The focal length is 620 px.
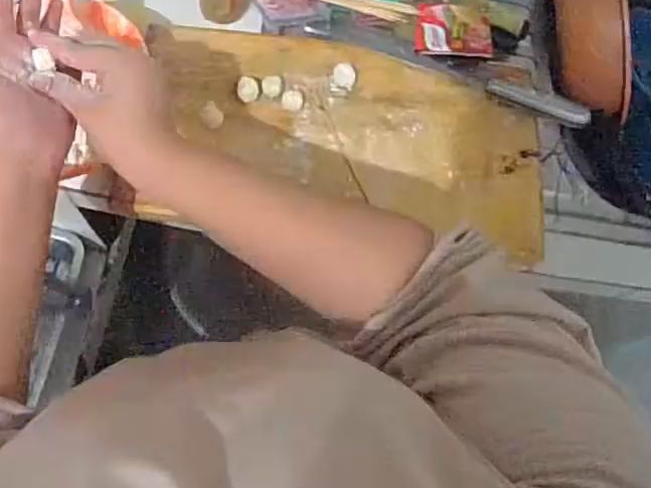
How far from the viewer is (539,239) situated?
569 mm

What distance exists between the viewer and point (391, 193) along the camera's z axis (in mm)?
548

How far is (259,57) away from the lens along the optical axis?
566 millimetres

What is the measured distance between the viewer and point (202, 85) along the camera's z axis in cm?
54.0
